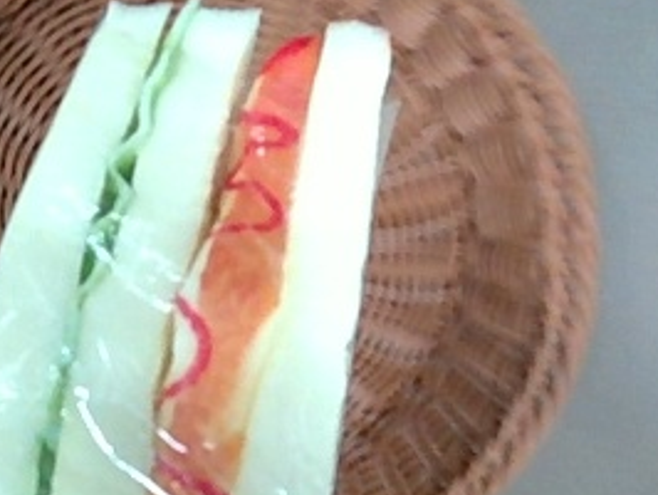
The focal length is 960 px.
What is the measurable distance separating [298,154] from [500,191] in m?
0.214

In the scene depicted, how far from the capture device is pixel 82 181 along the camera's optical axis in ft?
0.465

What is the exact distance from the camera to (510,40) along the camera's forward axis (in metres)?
0.310

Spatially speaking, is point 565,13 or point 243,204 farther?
point 565,13

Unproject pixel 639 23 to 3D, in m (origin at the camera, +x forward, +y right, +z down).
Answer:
(0.360, 0.110, -0.080)

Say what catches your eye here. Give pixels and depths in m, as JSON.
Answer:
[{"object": "sandwich", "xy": [162, 436], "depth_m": 0.120}, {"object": "basket", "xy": [468, 189], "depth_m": 0.368}]

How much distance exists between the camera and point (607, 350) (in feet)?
1.323

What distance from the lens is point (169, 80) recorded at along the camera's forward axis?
0.506ft

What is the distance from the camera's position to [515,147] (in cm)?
33.1

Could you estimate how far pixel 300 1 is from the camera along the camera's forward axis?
13.68 inches

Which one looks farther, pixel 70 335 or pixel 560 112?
pixel 560 112

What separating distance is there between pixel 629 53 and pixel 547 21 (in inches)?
1.25

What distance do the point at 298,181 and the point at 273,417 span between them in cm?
3.7

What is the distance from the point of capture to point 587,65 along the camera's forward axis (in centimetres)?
36.6

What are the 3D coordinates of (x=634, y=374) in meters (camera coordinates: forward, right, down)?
(0.406, 0.124, 0.053)

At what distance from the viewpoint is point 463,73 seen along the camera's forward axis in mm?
335

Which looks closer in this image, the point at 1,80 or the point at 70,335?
the point at 70,335

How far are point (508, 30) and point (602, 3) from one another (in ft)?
0.221
